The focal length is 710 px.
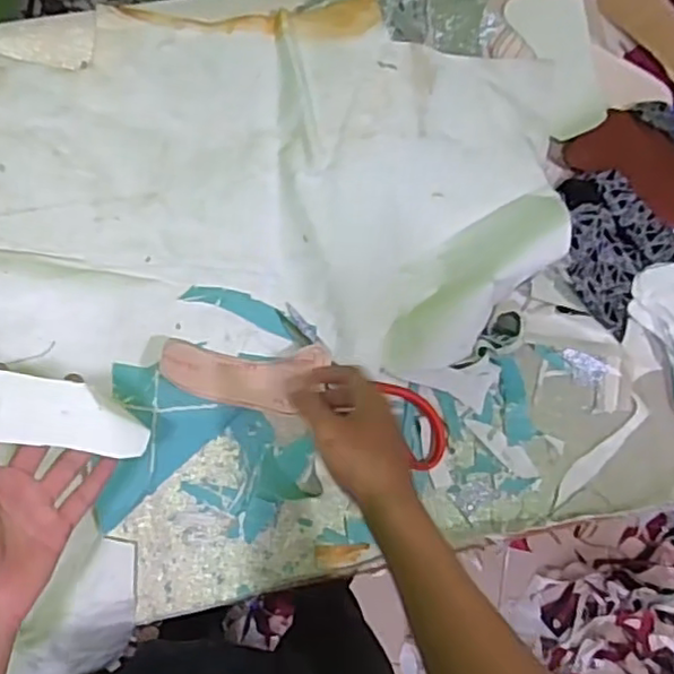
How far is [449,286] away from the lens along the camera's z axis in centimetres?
73.2

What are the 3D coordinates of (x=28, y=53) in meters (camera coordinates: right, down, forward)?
(-0.306, -0.278, 0.697)

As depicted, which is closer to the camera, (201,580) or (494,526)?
(201,580)

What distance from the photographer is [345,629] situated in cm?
83.9

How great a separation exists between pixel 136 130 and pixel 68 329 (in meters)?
0.21

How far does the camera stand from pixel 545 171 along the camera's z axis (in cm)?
78.5

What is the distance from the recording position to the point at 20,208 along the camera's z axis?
668 millimetres

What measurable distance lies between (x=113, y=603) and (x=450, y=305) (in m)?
0.43

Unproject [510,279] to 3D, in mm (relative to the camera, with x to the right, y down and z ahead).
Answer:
(165, -52, 722)

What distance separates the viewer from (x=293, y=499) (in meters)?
0.68

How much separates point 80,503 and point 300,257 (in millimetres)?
340

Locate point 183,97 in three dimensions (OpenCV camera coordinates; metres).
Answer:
(-0.156, -0.238, 0.725)

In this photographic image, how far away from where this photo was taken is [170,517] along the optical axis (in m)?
0.66

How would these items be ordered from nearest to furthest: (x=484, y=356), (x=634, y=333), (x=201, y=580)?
(x=201, y=580)
(x=484, y=356)
(x=634, y=333)

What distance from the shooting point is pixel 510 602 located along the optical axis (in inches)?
59.04

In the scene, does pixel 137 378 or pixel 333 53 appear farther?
pixel 333 53

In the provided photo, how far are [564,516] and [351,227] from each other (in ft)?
1.18

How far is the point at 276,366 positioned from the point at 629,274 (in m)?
0.38

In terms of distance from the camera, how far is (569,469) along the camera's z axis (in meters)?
0.75

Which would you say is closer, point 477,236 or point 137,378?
point 137,378

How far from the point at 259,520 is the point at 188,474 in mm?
83

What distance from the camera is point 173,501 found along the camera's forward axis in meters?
0.66

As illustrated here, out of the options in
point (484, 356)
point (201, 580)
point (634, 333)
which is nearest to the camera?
point (201, 580)
